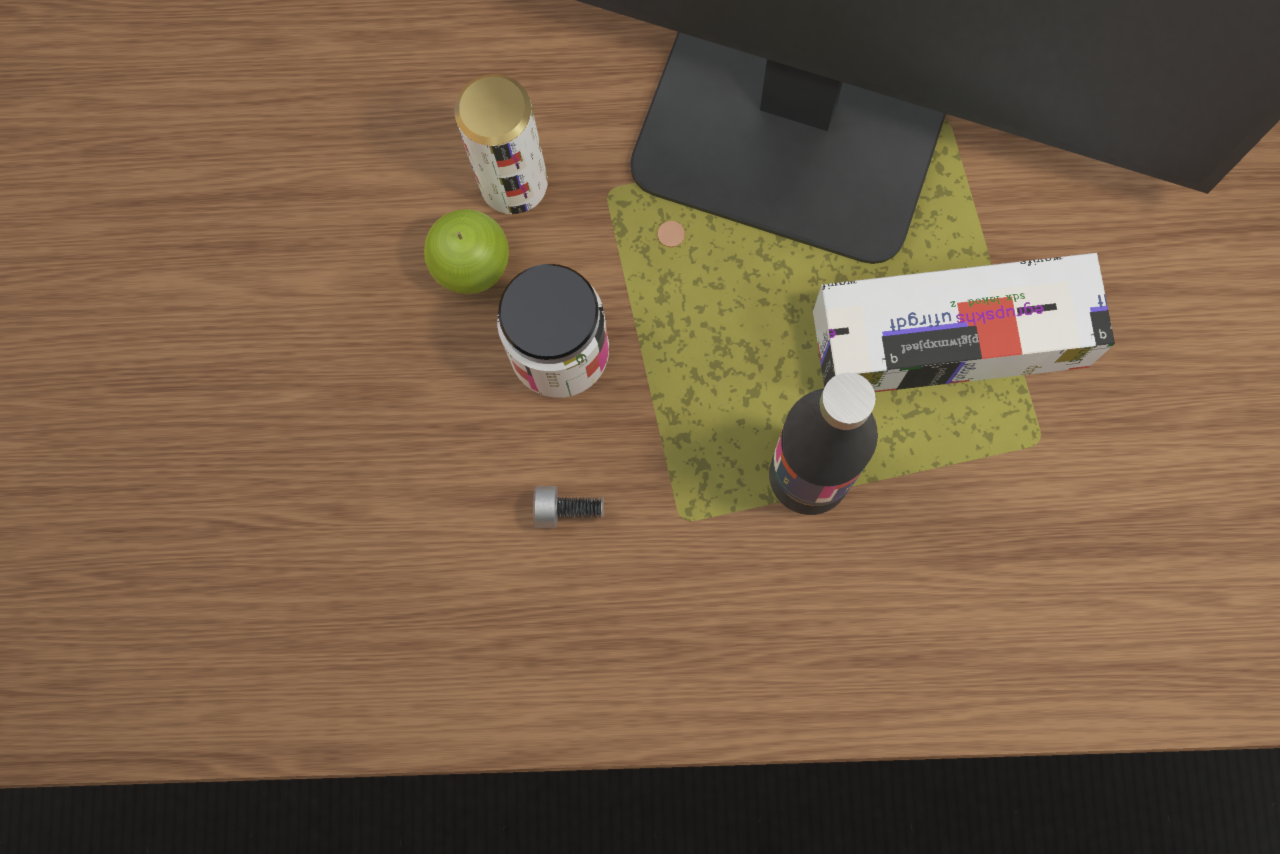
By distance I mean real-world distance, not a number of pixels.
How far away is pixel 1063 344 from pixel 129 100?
743 mm

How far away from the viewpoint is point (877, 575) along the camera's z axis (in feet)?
3.254

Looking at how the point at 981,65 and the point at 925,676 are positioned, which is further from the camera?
the point at 925,676

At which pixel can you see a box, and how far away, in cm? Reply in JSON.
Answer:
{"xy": [965, 323], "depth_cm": 96.6}

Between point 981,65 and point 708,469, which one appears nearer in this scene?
point 981,65

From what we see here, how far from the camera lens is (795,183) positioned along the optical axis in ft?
3.446

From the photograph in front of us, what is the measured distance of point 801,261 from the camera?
1.046 m

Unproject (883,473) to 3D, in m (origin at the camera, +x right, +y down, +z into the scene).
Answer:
(0.179, 0.034, 1.008)

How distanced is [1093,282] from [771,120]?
0.898ft

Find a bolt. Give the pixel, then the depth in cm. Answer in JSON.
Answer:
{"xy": [561, 507], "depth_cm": 98.8}

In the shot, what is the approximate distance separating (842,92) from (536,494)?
0.395 metres

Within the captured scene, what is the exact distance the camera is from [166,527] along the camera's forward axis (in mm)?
1012

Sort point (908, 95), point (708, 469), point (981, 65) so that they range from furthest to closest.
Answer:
point (708, 469) > point (908, 95) > point (981, 65)

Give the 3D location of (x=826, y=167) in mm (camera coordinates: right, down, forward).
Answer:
(143, -199, 1053)

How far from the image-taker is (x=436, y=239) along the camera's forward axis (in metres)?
1.001

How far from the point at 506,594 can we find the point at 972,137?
19.78 inches

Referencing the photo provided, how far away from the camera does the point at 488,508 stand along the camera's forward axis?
1.010 m

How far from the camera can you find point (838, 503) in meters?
0.998

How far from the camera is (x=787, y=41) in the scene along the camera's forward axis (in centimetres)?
93.2
